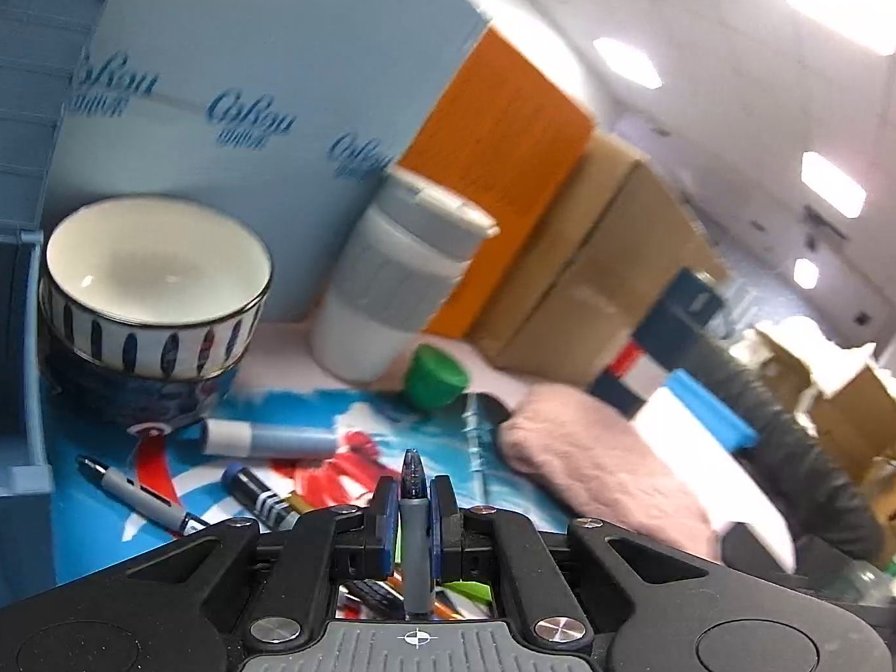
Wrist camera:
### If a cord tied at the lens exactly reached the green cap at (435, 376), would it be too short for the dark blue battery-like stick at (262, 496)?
no

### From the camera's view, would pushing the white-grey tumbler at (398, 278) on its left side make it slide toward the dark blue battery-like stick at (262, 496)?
no

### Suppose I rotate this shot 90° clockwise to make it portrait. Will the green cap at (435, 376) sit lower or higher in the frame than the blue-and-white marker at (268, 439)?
lower

